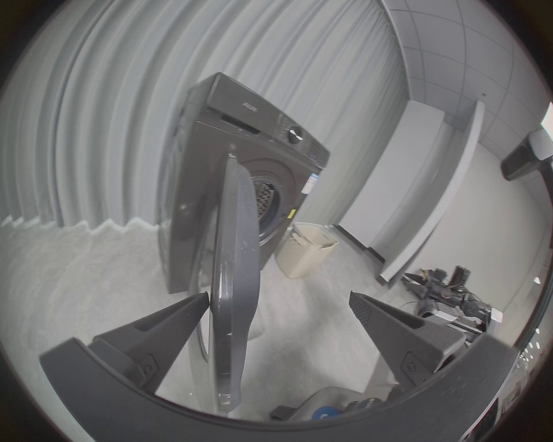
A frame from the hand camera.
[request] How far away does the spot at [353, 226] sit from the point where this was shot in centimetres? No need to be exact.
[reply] 262 centimeters.
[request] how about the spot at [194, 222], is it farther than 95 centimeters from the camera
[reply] Nope.
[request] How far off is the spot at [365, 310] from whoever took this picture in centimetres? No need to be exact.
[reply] 7 centimeters.
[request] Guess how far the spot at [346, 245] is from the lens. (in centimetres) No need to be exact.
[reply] 227 centimeters.
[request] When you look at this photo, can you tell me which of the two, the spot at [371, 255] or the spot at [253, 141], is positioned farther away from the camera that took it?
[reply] The spot at [371, 255].
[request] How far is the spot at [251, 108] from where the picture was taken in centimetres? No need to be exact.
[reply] 33 centimeters.
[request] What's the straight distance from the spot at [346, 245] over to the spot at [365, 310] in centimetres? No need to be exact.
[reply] 249 centimeters.
